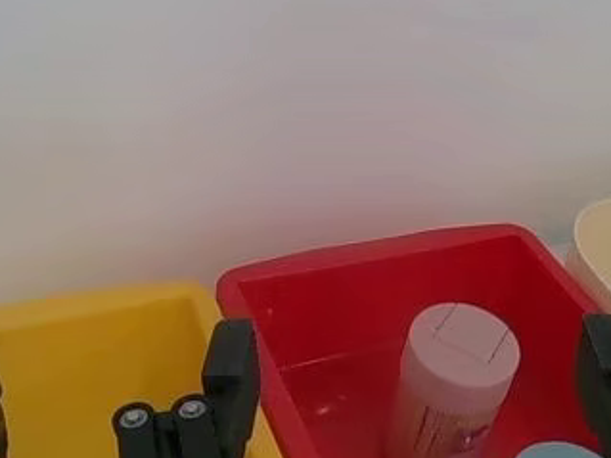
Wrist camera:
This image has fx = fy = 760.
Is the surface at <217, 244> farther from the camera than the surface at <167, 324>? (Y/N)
Y.
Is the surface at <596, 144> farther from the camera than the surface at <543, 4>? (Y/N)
Y.
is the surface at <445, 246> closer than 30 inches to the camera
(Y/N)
Y.
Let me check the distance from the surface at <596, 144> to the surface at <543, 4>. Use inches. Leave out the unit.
4.8
